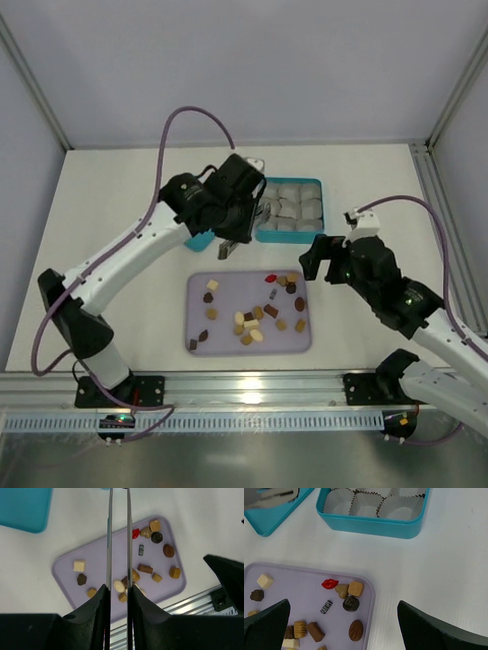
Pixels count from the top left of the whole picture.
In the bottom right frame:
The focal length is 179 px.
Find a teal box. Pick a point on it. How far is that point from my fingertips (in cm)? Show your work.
Where the fingertips would meet: pixel (342, 604), depth ≈ 14.9 cm
Teal box: pixel (368, 525), depth ≈ 30.7 cm
Ahead = object depth - fingertip depth = 30.7 - 14.9 = 15.8 cm
Right of the fingertips ≈ 4.1 cm
Down from the fingertips ≈ -11.8 cm
Straight-line distance = √(ahead² + right² + down²) = √(15.8² + 4.1² + (-11.8)²) = 20.1 cm
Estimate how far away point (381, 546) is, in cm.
33.1
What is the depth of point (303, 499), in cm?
40.3
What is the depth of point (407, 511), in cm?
32.3
